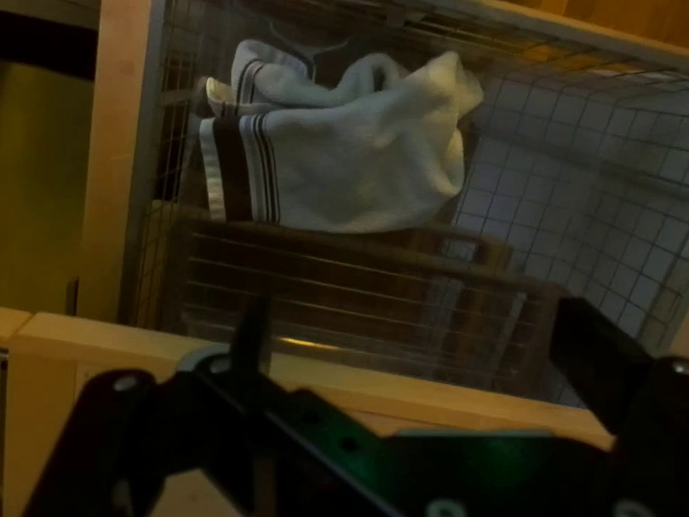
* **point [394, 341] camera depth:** 74.4 cm
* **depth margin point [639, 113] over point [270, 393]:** 51.7 cm
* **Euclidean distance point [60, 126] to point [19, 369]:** 57.2 cm
